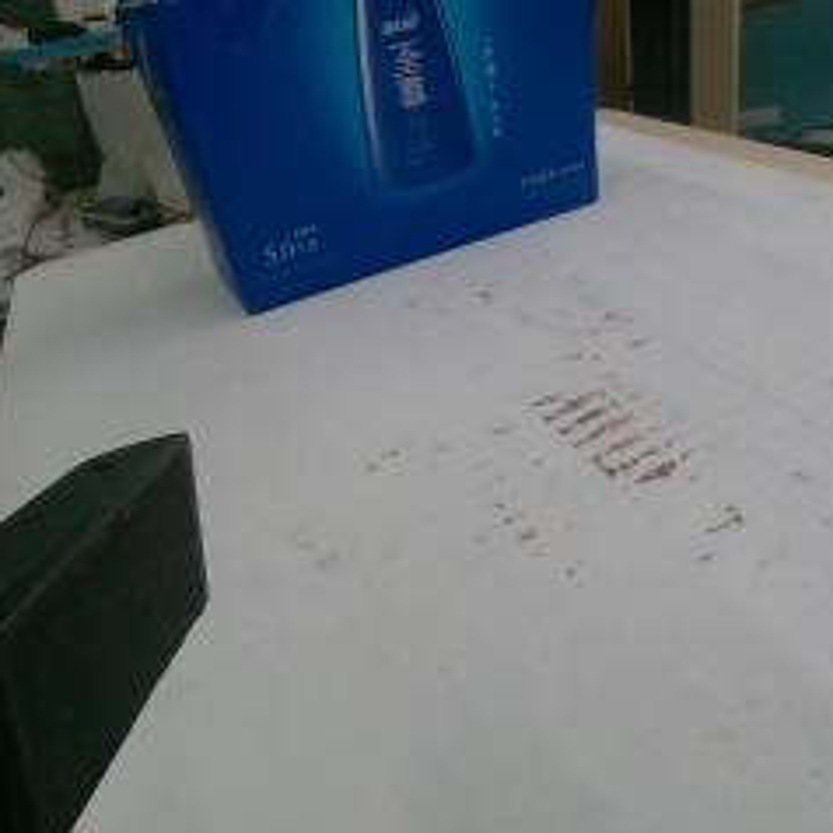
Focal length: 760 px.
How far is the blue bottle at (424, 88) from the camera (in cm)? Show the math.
True span ≈ 5.5 cm
Endpoints: (365, 97), (458, 83)
Apparent span = sqrt((458 - 365)^2 + (97 - 83)^2) = 94 px
Depth = focal length * true span / apparent span = 760 * 5.5 / 94 = 44.5 cm
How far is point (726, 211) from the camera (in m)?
0.470
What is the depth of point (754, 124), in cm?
288.3
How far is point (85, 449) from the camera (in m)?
0.346
